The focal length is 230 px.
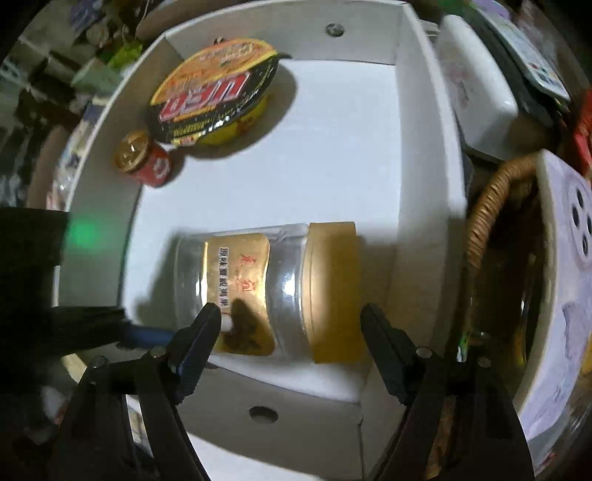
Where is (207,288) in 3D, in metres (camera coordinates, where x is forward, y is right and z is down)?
(0.150, -0.059, 0.029)

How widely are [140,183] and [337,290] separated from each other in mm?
274

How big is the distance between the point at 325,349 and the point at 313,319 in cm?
2.1

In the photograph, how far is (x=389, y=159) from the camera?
7.10 inches

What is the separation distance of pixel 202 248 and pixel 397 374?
14.4 cm

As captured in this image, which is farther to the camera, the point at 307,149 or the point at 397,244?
the point at 307,149

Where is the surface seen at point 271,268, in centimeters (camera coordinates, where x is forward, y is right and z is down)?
(14.1, -1.2, 1.4)

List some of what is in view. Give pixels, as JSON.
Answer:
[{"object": "white box", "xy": [426, 155]}]

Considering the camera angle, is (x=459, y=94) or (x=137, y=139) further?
(x=137, y=139)

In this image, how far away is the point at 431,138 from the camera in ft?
0.32

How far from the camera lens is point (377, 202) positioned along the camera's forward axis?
0.18 meters

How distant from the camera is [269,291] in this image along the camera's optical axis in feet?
0.46

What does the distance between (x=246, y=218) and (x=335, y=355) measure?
0.14m

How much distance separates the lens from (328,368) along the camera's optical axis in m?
0.17

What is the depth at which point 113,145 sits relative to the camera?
0.615 ft

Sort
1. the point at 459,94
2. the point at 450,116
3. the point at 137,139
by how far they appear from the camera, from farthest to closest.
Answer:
the point at 137,139
the point at 459,94
the point at 450,116

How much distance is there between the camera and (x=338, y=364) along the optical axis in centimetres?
16.9

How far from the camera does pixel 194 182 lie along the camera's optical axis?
0.732 ft
